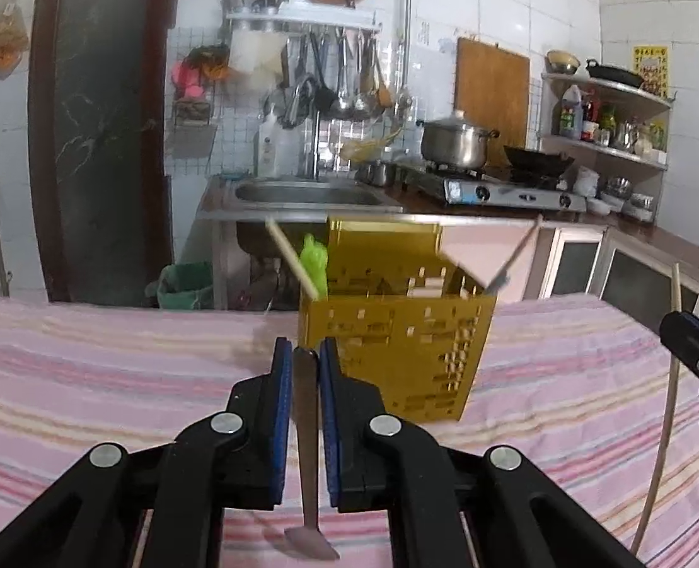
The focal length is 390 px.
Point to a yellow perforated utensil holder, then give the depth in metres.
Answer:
(396, 341), 0.294 metres

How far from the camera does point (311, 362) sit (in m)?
0.120

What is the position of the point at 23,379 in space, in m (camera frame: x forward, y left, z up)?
(0.277, 0.318, -0.104)

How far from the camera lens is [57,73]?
1.076 meters

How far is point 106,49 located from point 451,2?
1.503 meters

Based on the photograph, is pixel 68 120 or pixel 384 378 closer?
pixel 384 378

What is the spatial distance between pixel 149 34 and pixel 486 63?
4.846 ft

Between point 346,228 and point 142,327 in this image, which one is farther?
point 142,327

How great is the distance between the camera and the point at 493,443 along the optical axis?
31.4cm

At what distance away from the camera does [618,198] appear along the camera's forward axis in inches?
65.07

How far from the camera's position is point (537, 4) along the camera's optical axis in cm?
146.2

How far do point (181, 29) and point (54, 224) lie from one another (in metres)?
1.001

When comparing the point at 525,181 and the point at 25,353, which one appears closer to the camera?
the point at 25,353

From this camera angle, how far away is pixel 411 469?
0.224ft

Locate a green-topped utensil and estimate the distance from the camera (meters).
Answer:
(314, 266), 0.257 meters

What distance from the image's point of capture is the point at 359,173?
59.98 inches

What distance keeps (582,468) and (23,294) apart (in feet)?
6.864

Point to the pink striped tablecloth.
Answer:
(51,394)

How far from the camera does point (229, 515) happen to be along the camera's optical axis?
226 mm

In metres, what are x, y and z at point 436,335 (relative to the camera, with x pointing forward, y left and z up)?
(0.300, -0.069, -0.041)

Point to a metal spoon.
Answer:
(307, 483)
